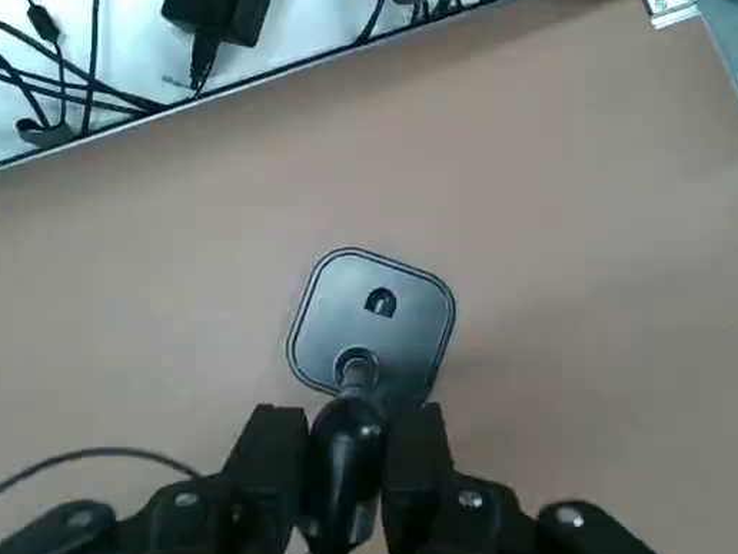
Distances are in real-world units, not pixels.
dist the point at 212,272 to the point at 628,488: 39.7 cm
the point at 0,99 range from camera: 49.4 cm
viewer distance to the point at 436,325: 45.6 cm
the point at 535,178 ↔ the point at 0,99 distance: 48.3 cm
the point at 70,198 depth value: 48.2 cm
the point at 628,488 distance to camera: 46.4 cm
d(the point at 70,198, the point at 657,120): 53.0 cm
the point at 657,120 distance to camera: 49.5 cm
